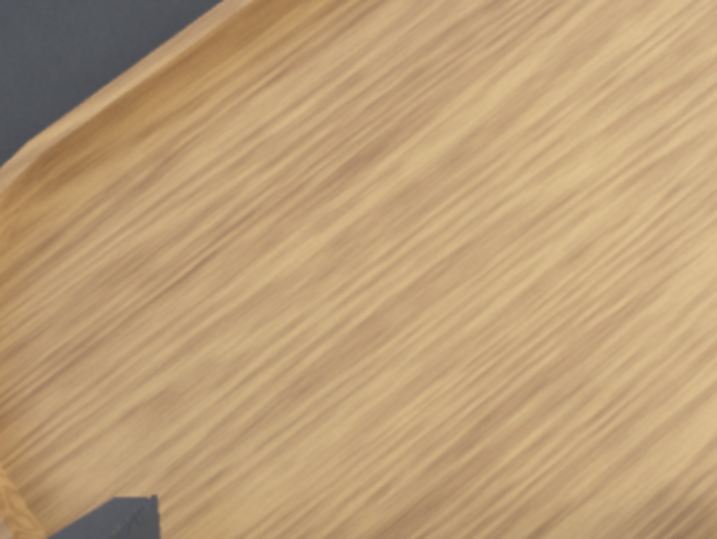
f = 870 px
closer one (the surface at <556, 489>, the surface at <43, 163>):
surface at <556, 489>
the tray @ <579, 302> distance from viewpoint (mm):
167
estimated 3D distance, the tray @ <579, 302> to the surface at <373, 45> (mm):
71
the surface at <556, 489> distance from the surface at <627, 257> (mm):
47
